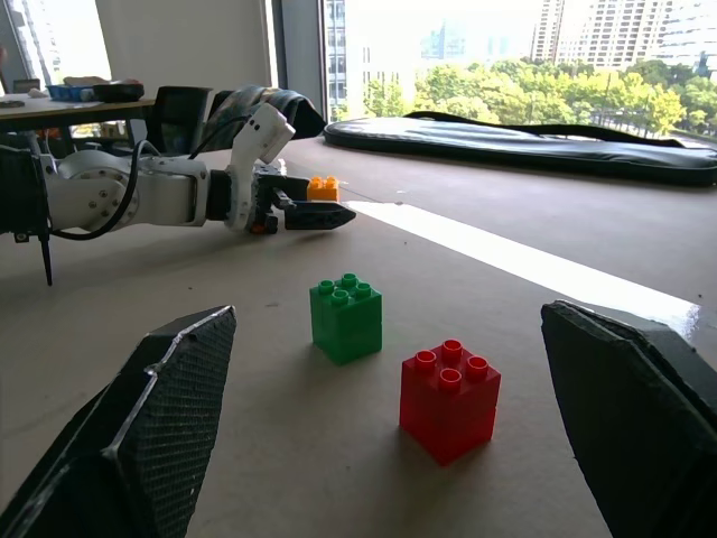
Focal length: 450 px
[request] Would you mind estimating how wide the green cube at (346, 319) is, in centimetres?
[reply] roughly 4.2 cm
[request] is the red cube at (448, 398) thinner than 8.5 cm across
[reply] yes
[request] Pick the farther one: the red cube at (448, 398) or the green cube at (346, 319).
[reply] the green cube
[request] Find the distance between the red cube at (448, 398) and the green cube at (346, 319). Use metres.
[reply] roughly 0.083 m
